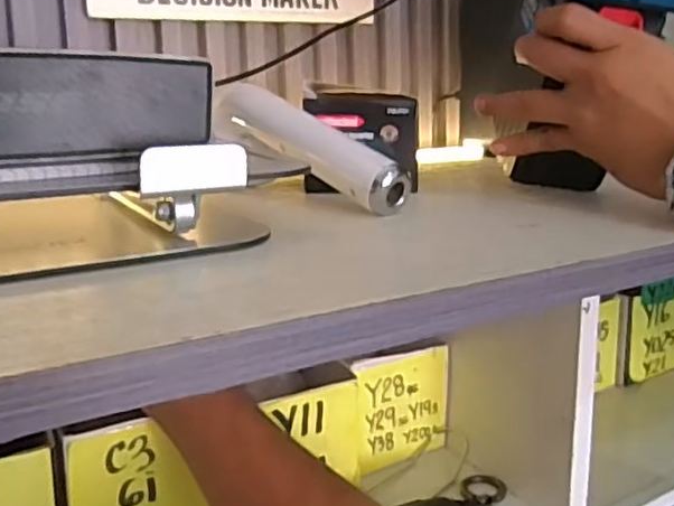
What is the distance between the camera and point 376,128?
1.633ft

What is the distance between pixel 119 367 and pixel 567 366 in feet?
1.089

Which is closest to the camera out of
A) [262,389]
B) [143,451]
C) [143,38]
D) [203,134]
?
[203,134]

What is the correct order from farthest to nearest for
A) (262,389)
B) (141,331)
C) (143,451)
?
(262,389), (143,451), (141,331)

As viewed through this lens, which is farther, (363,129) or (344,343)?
(363,129)

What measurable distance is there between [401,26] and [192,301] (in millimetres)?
547

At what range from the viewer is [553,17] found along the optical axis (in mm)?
402

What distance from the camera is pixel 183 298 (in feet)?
0.911

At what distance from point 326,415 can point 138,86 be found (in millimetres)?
271

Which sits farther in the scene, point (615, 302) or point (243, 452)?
point (615, 302)

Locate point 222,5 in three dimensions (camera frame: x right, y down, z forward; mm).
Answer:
(-104, -225, 629)

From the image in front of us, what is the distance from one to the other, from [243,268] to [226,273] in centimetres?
1.1

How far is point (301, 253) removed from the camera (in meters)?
0.339

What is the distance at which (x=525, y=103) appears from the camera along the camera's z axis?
1.476 ft

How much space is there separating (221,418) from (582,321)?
0.233 meters

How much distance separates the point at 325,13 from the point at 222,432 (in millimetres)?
429

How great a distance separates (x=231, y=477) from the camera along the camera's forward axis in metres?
0.404

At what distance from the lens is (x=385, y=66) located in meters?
0.738

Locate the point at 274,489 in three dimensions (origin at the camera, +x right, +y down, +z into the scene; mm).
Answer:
(-32, 125, 386)

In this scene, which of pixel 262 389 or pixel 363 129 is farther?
pixel 262 389

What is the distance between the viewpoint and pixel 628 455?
70.4cm

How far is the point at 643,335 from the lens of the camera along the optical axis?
68.8 cm

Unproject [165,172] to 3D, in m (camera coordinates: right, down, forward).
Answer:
(-0.075, -0.036, 0.314)
